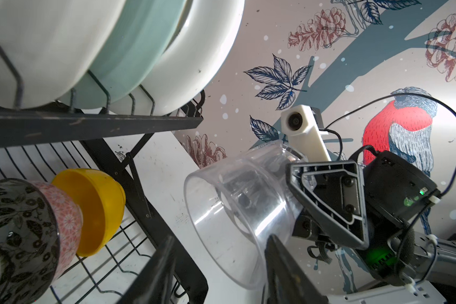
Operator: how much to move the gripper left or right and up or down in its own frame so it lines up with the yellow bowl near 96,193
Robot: 5.9 in to the left, 2.7 in down.
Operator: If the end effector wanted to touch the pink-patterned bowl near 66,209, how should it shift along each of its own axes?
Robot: 6.1 in to the left, 2.2 in down, 3.0 in forward.
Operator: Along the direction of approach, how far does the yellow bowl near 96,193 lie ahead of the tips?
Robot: Roughly 4.5 in.
